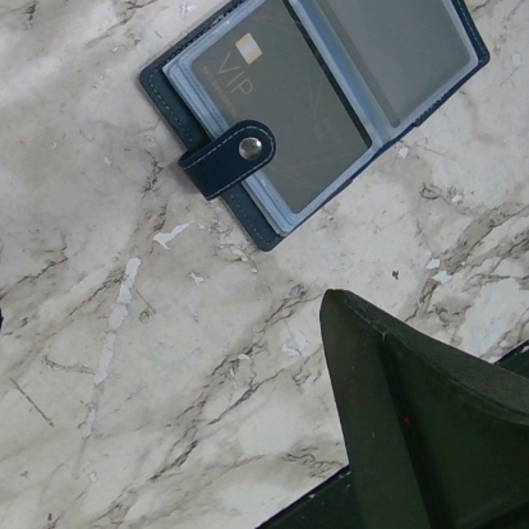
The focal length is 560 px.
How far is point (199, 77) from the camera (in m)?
0.235
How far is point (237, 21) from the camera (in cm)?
23.7
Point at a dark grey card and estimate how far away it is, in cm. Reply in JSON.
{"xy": [262, 73], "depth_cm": 24.3}
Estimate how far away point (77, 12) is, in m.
0.226
